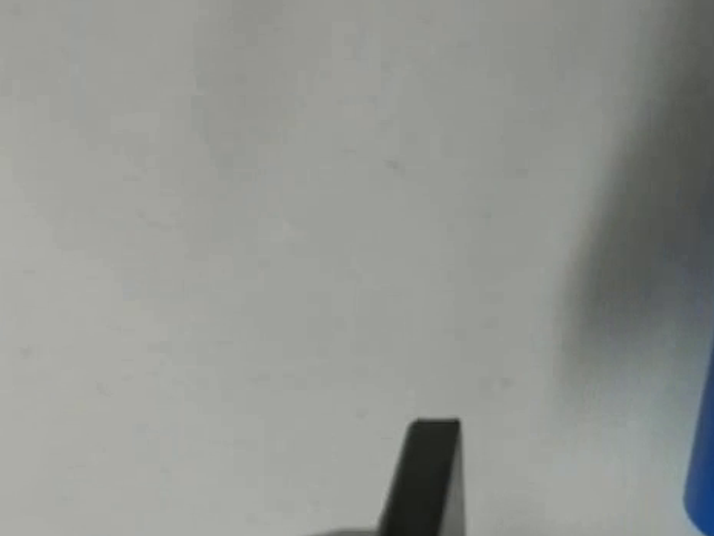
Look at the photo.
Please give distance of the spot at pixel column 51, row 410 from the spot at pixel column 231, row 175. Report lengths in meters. 0.050 m
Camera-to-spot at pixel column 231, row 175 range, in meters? 0.172 m
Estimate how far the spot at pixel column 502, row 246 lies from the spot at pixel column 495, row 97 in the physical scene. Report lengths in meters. 0.024 m
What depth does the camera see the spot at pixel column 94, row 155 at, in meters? 0.172 m
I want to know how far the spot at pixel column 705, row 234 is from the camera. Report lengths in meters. 0.172 m
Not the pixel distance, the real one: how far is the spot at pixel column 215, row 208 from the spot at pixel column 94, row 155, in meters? 0.018 m
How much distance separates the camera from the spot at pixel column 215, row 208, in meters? 0.174 m
